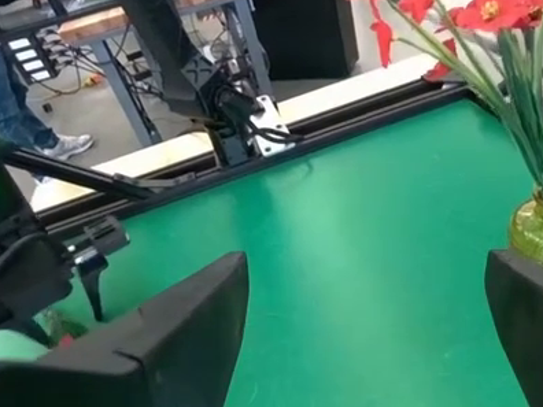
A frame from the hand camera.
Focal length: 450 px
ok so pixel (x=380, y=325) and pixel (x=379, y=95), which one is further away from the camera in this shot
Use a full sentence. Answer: In this photo, of pixel (x=380, y=325) and pixel (x=379, y=95), the more distant one is pixel (x=379, y=95).
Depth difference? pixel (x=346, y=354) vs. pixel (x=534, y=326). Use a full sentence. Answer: Pixel (x=346, y=354) is more remote from the camera than pixel (x=534, y=326) by 12.7 inches.
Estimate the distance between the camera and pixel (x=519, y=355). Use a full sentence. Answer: The scene depth at pixel (x=519, y=355) is 3.4 inches.
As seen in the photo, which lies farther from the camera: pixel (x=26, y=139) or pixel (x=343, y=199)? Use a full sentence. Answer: Between pixel (x=26, y=139) and pixel (x=343, y=199), the object deeper in the scene is pixel (x=26, y=139).
